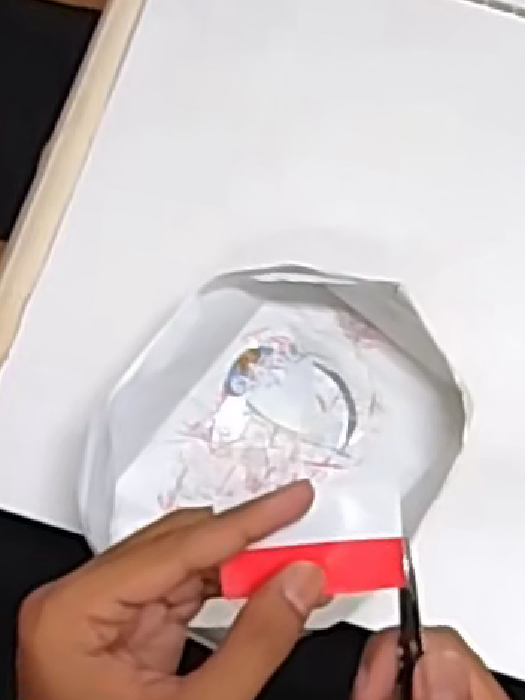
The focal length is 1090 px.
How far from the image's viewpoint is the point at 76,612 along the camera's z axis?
1.145 feet

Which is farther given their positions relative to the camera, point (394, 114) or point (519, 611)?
point (394, 114)

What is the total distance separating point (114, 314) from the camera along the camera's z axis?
60.1cm

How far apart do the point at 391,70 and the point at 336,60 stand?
32 millimetres

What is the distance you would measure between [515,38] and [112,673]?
17.54 inches

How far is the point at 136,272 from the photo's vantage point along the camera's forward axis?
0.607 meters

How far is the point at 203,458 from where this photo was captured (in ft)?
1.858

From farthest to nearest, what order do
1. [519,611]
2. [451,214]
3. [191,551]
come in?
[451,214] → [519,611] → [191,551]

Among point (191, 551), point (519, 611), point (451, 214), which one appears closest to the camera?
point (191, 551)

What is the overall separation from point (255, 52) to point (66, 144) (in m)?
0.119

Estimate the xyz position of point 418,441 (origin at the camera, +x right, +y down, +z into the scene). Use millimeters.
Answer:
(81, 47, 562)

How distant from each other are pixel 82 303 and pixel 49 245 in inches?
1.56

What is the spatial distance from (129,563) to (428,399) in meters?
0.254

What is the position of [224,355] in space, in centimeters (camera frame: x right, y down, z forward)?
(-1.9, 0.4, 57.5)

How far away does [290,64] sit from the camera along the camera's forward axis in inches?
25.12

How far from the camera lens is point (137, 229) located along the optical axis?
613 mm

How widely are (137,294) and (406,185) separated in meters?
0.160

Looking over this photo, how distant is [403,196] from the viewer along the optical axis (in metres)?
0.611

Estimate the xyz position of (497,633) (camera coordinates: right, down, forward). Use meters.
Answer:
(0.120, 0.144, 0.541)

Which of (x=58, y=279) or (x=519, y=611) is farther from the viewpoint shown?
(x=58, y=279)

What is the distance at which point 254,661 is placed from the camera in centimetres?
34.7

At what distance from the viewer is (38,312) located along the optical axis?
1.996ft

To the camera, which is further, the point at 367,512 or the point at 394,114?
the point at 394,114
